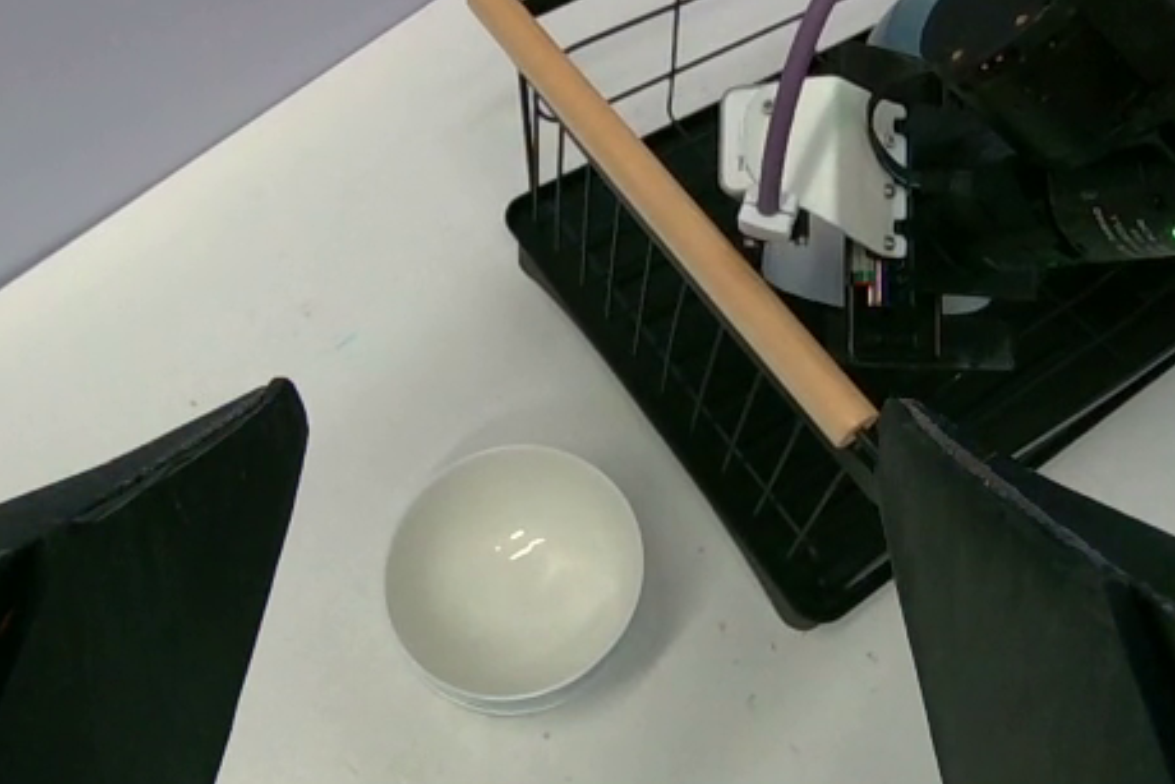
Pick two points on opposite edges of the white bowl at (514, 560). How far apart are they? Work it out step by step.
True size: about 11.5 cm
Edges: (420, 667), (606, 481)
Size in pixels = sqrt((606 - 420)^2 + (667 - 481)^2) = 263 px
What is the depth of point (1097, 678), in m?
0.08
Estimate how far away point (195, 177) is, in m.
0.65
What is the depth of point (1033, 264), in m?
0.37
